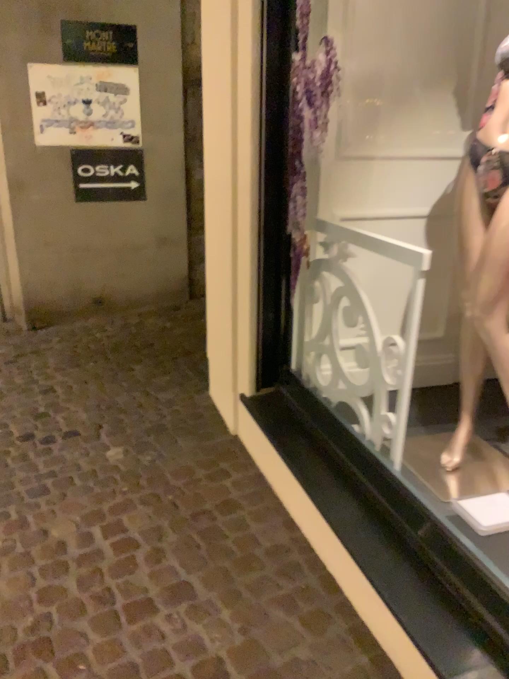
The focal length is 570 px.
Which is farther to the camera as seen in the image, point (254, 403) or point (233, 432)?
point (233, 432)

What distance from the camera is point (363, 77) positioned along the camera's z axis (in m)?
2.13

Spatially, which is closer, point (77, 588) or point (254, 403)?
point (77, 588)

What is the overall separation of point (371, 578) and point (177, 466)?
3.84 ft

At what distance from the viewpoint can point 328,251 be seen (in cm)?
215

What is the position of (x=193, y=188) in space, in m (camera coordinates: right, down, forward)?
(-0.52, -1.24, 4.91)

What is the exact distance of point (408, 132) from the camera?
2250 millimetres

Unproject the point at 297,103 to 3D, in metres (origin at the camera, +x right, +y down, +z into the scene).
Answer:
(0.16, -0.82, 2.05)

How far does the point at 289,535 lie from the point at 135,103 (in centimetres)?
362

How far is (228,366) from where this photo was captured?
108 inches

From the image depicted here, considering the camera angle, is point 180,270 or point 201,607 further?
point 180,270

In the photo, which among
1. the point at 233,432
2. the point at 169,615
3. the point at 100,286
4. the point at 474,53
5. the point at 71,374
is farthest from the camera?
the point at 100,286

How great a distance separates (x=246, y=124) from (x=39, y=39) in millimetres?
2643

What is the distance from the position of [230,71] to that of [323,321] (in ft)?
3.53

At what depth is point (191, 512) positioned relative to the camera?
2201 millimetres

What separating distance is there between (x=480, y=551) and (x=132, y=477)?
1.44 meters

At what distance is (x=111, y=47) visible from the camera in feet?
13.9

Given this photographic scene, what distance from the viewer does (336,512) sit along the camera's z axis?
1.79 metres

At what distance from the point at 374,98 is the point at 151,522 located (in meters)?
1.81

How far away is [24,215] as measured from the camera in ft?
14.4

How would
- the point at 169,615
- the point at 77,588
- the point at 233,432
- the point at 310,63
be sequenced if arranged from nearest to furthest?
the point at 169,615 < the point at 77,588 < the point at 310,63 < the point at 233,432

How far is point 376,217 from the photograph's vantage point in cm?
233

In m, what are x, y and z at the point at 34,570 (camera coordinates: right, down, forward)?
(-0.74, 0.80, 1.92)
